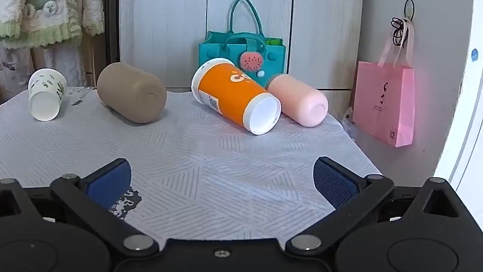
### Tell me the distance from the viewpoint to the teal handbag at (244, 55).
~93.1 centimetres.

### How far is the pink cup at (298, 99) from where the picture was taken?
~41.4 centimetres.

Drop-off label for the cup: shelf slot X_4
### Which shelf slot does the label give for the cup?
X_4

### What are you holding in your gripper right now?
Nothing

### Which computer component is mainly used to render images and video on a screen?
The graphics card (GPU)

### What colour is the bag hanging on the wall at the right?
Pink

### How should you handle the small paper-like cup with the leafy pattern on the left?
Grip it gently so that its thin sides don't get crushed.

